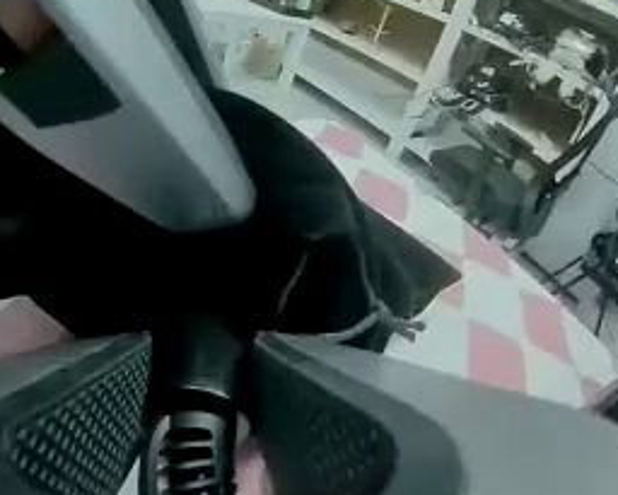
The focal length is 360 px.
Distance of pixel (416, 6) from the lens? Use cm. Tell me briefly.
About 212 centimetres.
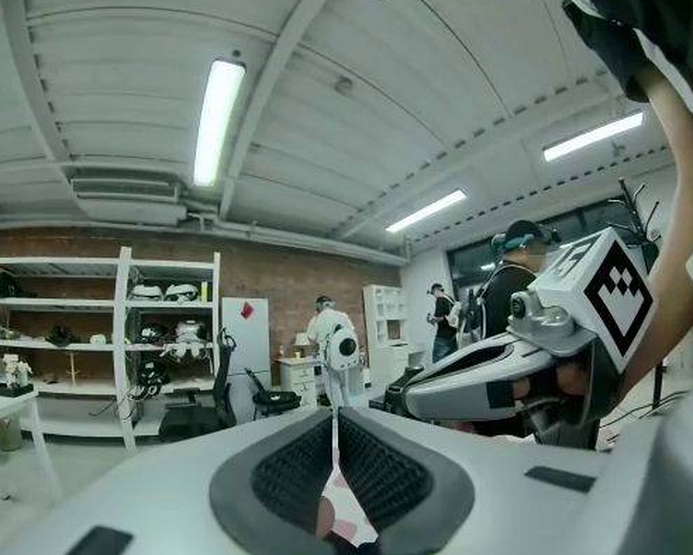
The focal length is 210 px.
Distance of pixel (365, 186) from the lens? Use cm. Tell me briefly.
About 274 centimetres.
